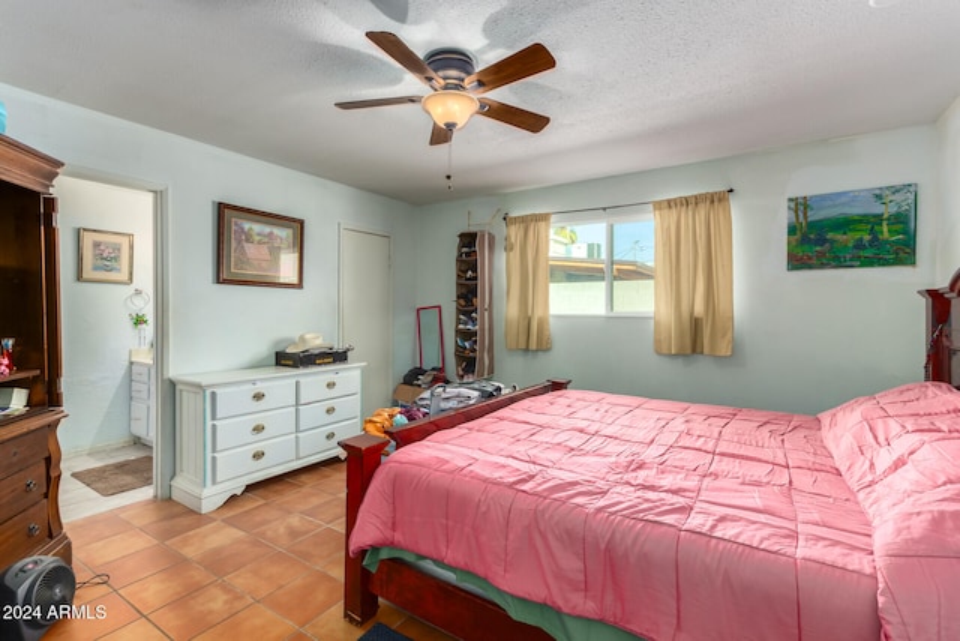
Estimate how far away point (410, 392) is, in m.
4.684
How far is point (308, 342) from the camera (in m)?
3.608
